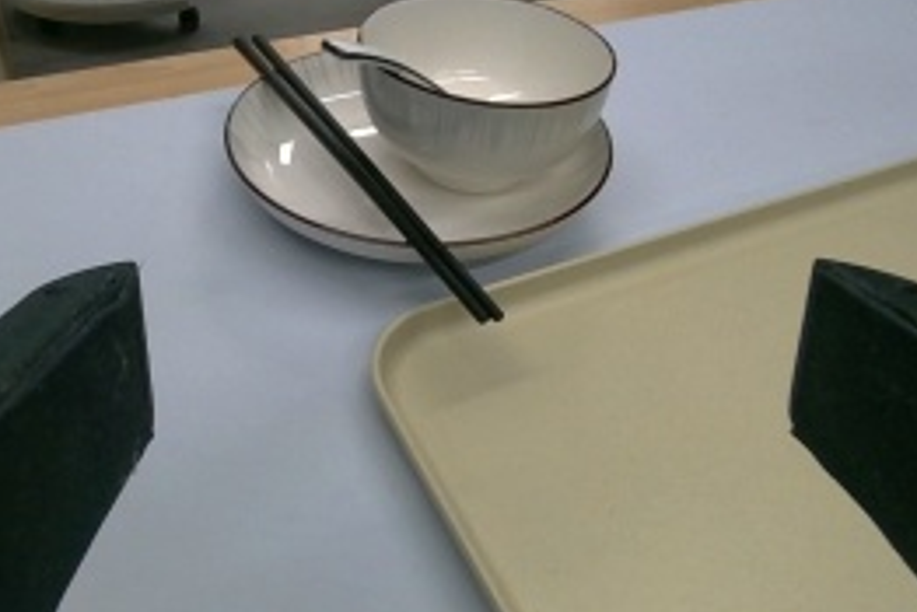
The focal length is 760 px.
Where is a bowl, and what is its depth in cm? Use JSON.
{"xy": [523, 68], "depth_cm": 37.7}
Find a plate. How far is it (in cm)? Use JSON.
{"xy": [295, 176], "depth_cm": 36.3}
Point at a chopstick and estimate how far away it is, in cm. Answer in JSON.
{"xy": [456, 274], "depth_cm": 26.8}
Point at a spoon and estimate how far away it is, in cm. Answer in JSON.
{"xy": [351, 50], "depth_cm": 28.4}
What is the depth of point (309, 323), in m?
0.301
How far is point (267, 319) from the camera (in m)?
0.301
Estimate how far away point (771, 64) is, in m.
0.499
